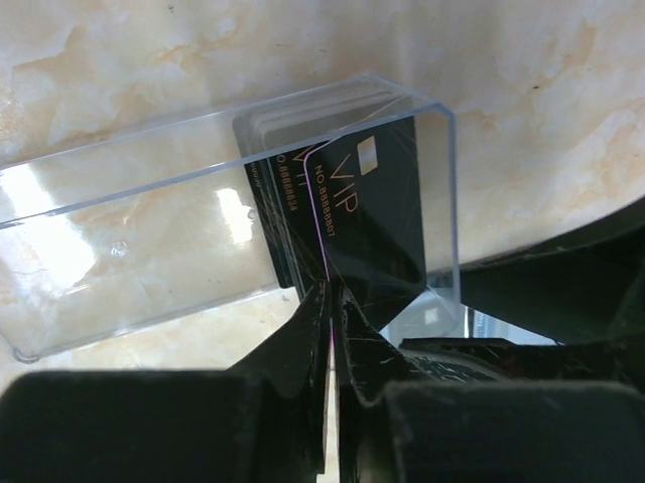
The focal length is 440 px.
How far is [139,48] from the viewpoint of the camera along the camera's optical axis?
0.157 meters

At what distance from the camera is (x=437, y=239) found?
0.755 ft

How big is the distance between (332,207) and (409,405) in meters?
0.122

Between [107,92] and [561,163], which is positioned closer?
[107,92]

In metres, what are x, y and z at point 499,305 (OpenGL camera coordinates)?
(0.069, -0.025, -0.168)

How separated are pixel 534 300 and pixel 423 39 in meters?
0.113

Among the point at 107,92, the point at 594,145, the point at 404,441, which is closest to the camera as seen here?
the point at 404,441

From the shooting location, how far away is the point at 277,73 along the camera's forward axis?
0.564ft

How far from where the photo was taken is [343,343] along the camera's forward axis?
0.302 feet

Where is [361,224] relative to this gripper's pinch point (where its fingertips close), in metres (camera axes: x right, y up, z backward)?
(0.011, 0.025, -0.007)

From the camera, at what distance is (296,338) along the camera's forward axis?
95mm

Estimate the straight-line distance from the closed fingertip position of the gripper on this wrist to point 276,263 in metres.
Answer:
0.065

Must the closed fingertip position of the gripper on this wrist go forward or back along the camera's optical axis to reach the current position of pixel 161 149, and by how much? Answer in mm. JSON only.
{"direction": "forward", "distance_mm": 27}

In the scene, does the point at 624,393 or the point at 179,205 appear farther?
the point at 179,205

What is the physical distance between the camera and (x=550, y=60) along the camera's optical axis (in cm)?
19.5

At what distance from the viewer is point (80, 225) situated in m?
0.184

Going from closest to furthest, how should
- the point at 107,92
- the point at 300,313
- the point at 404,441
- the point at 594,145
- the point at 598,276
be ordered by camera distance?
the point at 404,441
the point at 300,313
the point at 598,276
the point at 107,92
the point at 594,145

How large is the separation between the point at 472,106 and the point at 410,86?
0.108 ft

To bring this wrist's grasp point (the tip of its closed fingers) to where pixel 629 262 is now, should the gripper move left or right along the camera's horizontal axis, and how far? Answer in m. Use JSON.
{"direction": "right", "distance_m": 0.089}

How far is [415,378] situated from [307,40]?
141mm

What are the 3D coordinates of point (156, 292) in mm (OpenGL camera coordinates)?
(-79, -24, -208)

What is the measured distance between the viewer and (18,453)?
30 mm

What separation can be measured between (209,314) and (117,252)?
0.177 feet

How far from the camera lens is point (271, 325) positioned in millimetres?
233

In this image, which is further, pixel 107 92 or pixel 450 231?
pixel 450 231

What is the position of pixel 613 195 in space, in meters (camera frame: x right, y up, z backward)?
(0.165, 0.026, -0.243)

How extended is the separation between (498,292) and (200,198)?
0.129m
